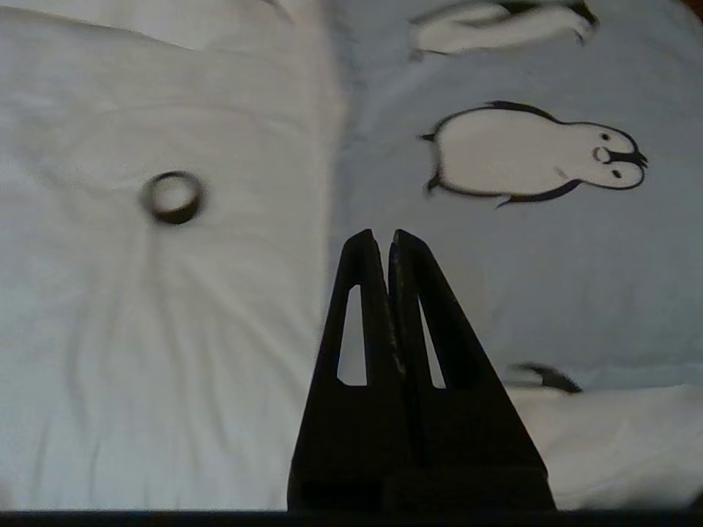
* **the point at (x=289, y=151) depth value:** 54.0 cm
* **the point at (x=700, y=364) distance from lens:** 25.8 cm
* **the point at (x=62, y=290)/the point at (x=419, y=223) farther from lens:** the point at (x=62, y=290)
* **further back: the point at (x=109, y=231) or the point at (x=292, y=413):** the point at (x=109, y=231)
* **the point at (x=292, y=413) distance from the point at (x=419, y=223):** 20.3 cm
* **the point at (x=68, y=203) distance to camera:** 45.6 cm
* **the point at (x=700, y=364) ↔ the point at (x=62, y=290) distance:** 46.9 cm
